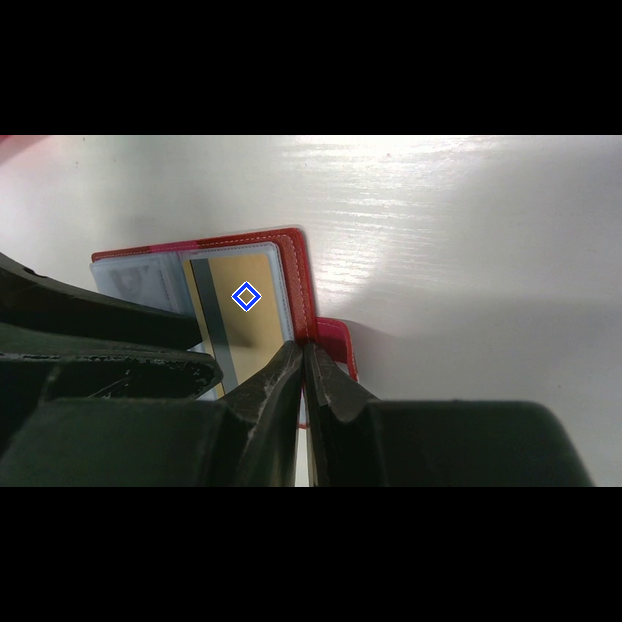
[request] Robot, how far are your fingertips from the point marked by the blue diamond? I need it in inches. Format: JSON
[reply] {"value_in": 1.6}
